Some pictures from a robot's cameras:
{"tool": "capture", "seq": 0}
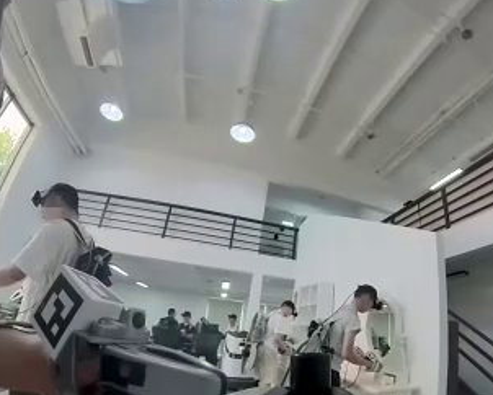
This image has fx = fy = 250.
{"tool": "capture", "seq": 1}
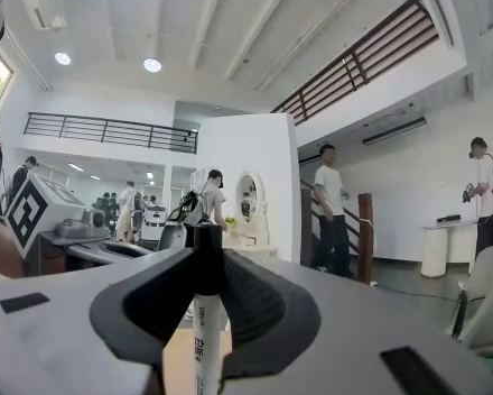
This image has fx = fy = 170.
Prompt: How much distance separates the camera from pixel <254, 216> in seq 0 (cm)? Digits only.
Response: 617

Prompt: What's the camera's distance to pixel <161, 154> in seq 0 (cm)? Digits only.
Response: 670

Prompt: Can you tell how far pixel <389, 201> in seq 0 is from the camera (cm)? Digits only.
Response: 672

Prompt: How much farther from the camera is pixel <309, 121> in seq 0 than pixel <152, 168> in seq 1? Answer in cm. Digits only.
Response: 149

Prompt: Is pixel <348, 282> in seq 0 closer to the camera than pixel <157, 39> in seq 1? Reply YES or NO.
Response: YES.

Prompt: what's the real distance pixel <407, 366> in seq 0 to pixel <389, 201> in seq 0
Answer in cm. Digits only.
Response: 626

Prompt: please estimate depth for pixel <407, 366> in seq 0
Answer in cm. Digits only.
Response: 138

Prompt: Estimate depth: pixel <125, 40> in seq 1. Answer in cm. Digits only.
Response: 301

